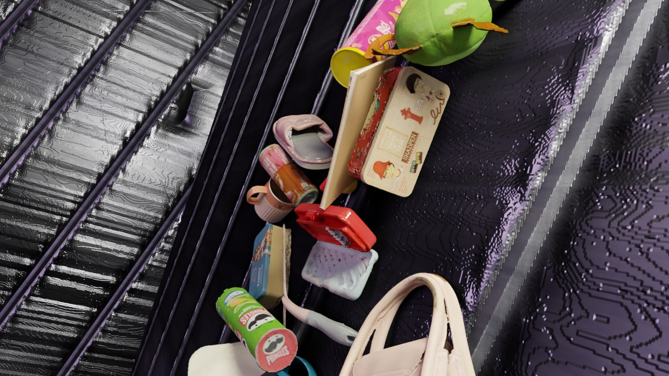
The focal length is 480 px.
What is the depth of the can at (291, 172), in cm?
98.8
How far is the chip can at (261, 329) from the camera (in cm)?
84.5
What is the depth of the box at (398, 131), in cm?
68.0
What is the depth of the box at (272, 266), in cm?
101.0
